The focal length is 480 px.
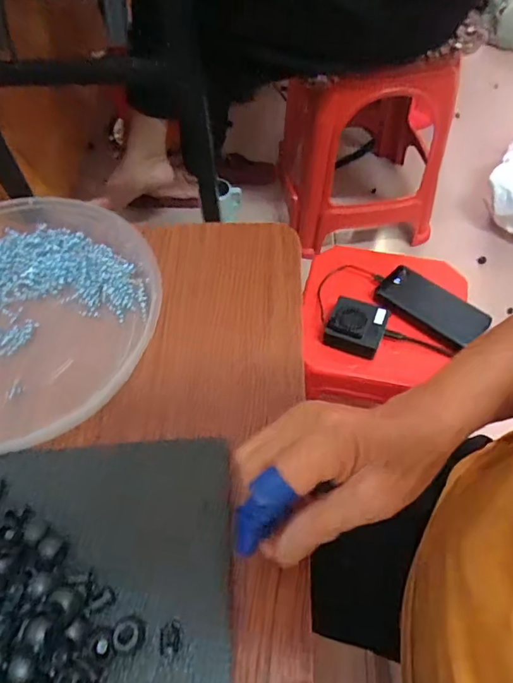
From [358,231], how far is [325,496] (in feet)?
3.062

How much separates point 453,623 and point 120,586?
202 mm

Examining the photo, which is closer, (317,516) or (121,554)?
(317,516)

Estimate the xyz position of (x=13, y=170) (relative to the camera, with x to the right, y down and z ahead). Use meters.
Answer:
(-0.424, -0.299, 0.833)

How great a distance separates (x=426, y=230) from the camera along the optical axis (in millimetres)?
1097

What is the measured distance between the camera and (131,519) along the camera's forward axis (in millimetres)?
305

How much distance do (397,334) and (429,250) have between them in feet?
1.728

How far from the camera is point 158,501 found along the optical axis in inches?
12.28

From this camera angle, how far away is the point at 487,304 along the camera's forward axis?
1.052 metres

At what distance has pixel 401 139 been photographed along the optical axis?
51.45 inches

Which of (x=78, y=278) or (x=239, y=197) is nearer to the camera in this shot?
(x=78, y=278)

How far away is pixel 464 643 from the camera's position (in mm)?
279

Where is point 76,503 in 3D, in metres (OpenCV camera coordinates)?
(-0.116, 0.104, 0.308)

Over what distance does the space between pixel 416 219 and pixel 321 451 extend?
94.7 centimetres

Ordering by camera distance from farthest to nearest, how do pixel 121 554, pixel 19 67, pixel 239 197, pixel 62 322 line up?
1. pixel 239 197
2. pixel 19 67
3. pixel 62 322
4. pixel 121 554

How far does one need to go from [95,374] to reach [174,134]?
992mm

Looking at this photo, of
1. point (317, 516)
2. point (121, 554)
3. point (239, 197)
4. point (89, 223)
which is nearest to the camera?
point (317, 516)

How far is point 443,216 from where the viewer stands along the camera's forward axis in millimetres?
1194

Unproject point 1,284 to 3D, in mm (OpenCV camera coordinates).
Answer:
(-220, -49, 411)

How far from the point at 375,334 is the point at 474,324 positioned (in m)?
0.146

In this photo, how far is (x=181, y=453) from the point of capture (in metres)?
0.323

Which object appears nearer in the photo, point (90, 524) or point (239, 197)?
point (90, 524)

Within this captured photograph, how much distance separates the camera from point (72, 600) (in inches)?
10.15
